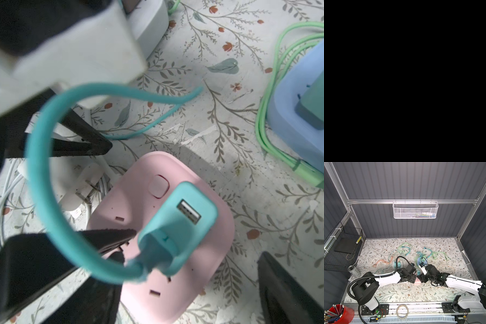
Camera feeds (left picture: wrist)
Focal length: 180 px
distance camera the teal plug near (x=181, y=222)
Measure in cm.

It's roughly 9.0 cm from the lens.

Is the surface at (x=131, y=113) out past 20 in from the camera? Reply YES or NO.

NO

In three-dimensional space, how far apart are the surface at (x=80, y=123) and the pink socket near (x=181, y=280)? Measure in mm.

approx 126 mm

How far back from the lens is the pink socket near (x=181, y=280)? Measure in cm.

Estimated at 12.5 cm.

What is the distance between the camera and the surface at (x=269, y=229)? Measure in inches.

It's roughly 5.5 in from the lens.

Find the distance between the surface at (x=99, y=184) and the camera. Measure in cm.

It's 19.5 cm away.

